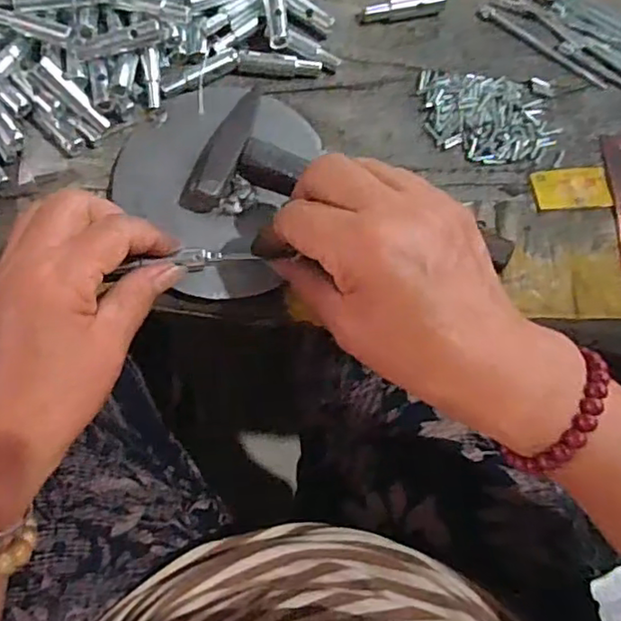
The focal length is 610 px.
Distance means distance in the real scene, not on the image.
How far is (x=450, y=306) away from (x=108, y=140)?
22.0 centimetres

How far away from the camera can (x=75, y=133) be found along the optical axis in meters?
0.343

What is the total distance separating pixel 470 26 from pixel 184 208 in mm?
217

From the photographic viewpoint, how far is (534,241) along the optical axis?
1.224 ft

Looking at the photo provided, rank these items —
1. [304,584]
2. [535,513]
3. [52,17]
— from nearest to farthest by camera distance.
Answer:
[52,17]
[304,584]
[535,513]

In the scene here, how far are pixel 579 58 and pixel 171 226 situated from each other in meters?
0.275

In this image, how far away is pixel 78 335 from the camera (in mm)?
269

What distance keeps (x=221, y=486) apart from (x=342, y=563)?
0.524 m

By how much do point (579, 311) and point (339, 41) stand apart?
213 millimetres

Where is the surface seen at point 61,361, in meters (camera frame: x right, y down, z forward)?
(-0.113, 0.023, 0.264)

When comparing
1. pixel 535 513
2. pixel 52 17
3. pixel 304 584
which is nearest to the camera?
pixel 52 17

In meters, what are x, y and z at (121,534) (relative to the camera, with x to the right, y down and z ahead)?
(-0.135, 0.157, 0.419)

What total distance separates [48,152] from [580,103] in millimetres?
325

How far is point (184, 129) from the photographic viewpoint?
0.352 metres

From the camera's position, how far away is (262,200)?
0.348 meters

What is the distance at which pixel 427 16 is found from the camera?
39.7 cm

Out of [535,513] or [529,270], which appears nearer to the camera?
[529,270]

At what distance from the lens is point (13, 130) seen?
327 mm

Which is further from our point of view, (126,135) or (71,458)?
(71,458)

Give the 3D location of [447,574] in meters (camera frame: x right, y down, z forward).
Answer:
(0.084, 0.167, 0.407)

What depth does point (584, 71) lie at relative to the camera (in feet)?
1.326

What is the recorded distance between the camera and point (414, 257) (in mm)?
262
